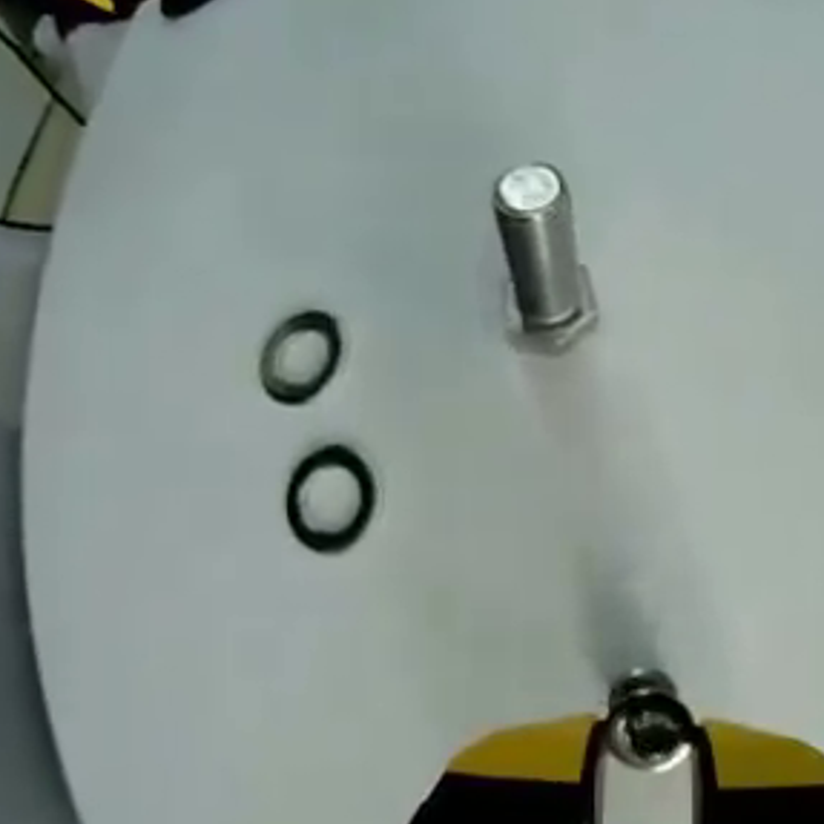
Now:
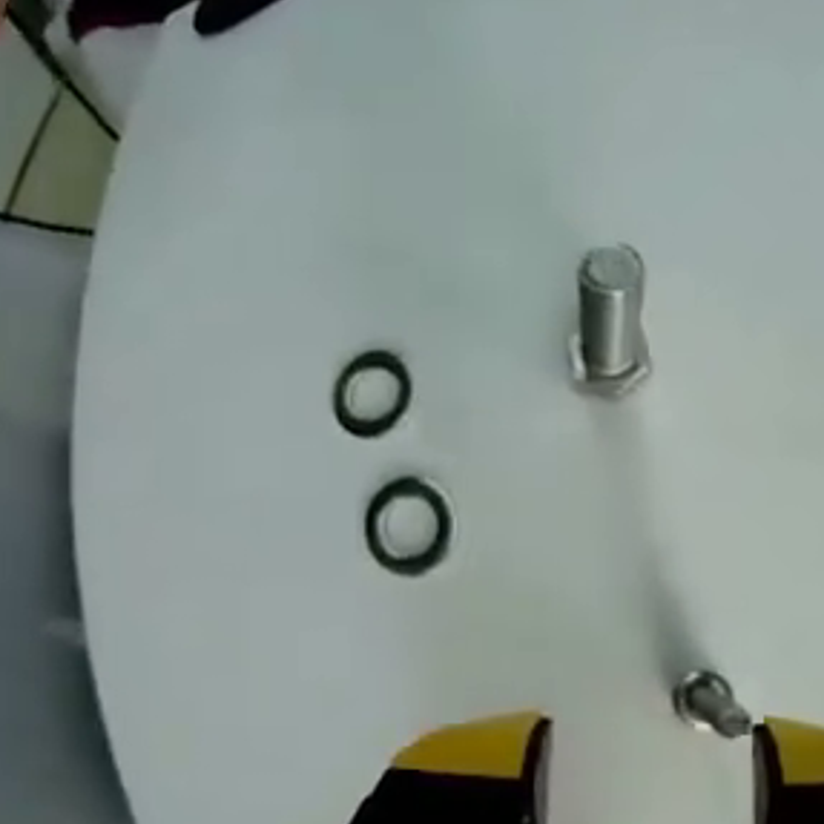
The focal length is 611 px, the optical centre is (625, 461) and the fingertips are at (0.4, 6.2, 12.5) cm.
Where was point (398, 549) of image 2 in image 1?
[318, 524]
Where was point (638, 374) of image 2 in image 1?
[580, 323]
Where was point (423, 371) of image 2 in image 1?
[355, 332]
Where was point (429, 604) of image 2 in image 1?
[350, 582]
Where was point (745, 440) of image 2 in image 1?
[705, 397]
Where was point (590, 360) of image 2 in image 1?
[525, 307]
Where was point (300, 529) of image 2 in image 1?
[226, 509]
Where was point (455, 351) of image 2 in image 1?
[389, 310]
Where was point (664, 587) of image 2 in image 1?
[607, 563]
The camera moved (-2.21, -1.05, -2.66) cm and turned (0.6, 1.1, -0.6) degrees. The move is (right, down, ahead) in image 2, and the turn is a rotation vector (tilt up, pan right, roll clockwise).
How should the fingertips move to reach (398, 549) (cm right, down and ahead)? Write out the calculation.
Same point in image 1: (318, 524)
Lens distortion: too large to triangulate
Depth by eye ≈ 20.6 cm
Right of the camera ≈ -8.1 cm
Down from the camera ≈ 3.2 cm
From the fingertips = (right, down, depth) − fingertips = (-8.1, 3.2, 20.6) − (0.4, 6.2, 12.5) = (-8.5, -3.0, 8.1) cm
If I closed now, would that point be between the fingertips? no
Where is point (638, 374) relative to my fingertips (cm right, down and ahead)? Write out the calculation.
Same point in image 1: (580, 323)
Lens distortion: small
Without the rotation = (580, 323) rotated by (-0.6, -1.1, 0.6) degrees = (570, 329)
Parallax in x = 570 − 638 = -68 px
Pixels from centre = 570 − 625 = -55 px
Depth = (focal length × move right − pixels from centre × move ahead) / parallax = (611 × (-2.21) − (-55) × (-2.66)) / (-68) = (-1350.31 − 146.3) / (-68) = -1496.61 / (-68) = 22.0 cm
Right of the camera = (x − centre x) × depth / focal length = (638 − 625) × 22.0 / 611 = 0.5 cm
Down from the camera = (y − centre y) × depth / focal length = (374 − 461) × 22.0 / 611 = -3.1 cm
From the fingertips = (right, down, depth) − fingertips = (0.5, -3.1, 22.0) − (0.4, 6.2, 12.5) = (0.1, -9.3, 9.5) cm
If I closed now, would that point be between the fingertips? no
